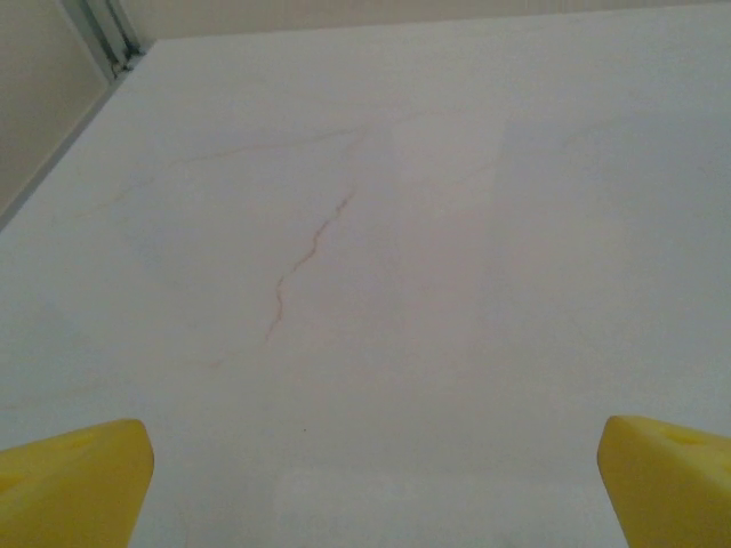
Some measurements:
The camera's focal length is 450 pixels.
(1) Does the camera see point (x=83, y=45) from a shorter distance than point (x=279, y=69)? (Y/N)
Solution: N
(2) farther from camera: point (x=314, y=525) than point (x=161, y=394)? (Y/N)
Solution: N
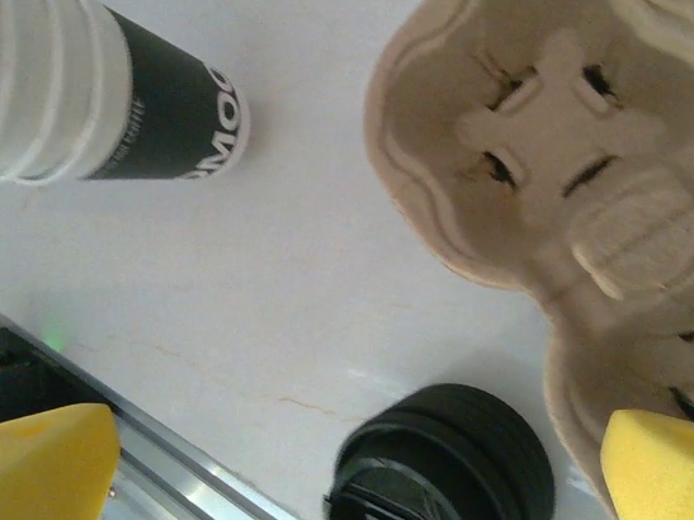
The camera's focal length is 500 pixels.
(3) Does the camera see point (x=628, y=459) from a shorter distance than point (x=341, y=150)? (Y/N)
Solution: Y
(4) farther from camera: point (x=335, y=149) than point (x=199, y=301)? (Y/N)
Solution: N
